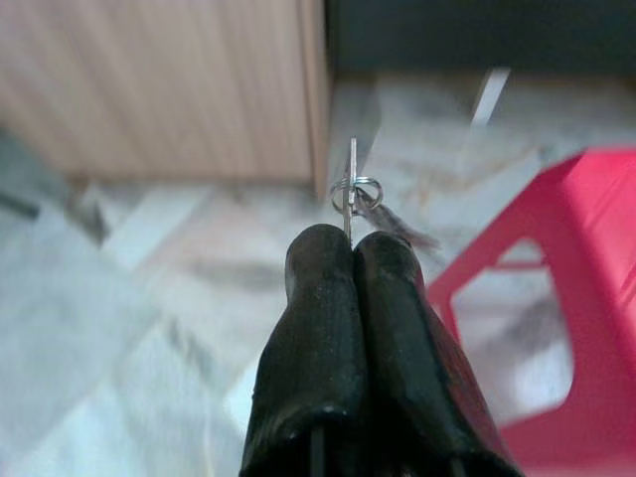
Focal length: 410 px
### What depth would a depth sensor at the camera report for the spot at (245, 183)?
90.3 cm

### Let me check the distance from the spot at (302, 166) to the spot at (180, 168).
24.7 cm

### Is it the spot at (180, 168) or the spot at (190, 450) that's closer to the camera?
the spot at (190, 450)

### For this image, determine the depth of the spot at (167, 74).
59.0 cm

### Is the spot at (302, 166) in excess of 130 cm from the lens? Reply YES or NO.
NO

